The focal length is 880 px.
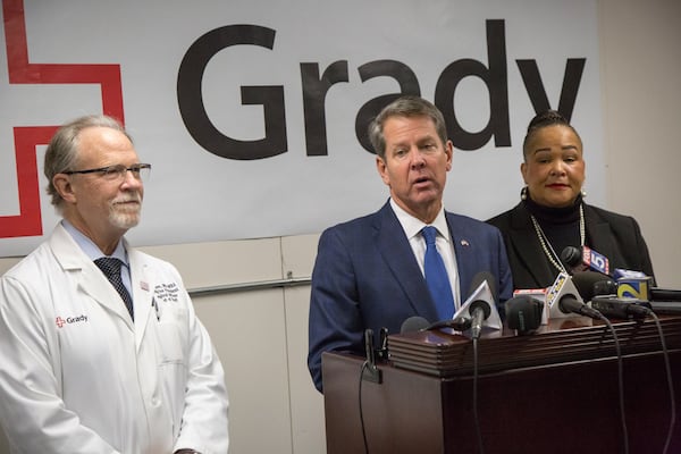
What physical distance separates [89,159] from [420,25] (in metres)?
1.86

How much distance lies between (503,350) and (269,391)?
1.99 m

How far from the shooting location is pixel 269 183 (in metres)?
3.62

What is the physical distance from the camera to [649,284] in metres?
2.24

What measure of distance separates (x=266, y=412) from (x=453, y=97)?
1619 mm

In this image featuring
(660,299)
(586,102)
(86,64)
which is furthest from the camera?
(586,102)

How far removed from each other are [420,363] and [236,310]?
1.84m

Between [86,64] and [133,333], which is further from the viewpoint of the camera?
[86,64]

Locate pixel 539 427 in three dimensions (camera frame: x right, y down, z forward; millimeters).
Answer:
(412, 415, 1829)

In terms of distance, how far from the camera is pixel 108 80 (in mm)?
3311

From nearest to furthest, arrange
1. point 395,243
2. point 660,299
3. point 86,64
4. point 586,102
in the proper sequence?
point 660,299 < point 395,243 < point 86,64 < point 586,102

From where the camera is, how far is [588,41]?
4270mm

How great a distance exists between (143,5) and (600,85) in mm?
2222

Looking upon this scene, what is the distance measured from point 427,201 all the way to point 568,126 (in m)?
1.10

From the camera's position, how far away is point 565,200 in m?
3.43

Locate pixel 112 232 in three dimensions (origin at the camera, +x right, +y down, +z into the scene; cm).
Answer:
(-68, 2, 264)

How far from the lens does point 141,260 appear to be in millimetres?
2770

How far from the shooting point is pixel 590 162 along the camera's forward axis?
426 cm

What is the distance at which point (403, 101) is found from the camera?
9.18 feet

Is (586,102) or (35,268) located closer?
(35,268)

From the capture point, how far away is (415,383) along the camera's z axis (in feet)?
5.96

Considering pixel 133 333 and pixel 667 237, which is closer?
pixel 133 333

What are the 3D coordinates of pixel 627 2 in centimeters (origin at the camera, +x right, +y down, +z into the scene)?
(142, -111, 439)
